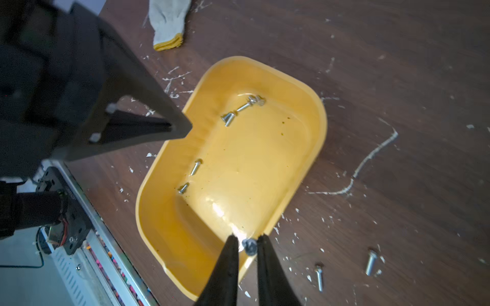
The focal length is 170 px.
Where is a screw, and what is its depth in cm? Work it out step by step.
Location: (373, 255)
Edge pixels: (369, 275), (373, 251)
Span in the image = √((373 - 369)² + (275 - 251)²) = 24 px
Physical span ≈ 2.6 cm
Depth = focal length · physical span / span in the image = 170 · 2.6 / 24 = 18.4 cm
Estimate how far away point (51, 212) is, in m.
0.33
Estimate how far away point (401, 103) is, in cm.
20.1
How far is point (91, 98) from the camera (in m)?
0.07
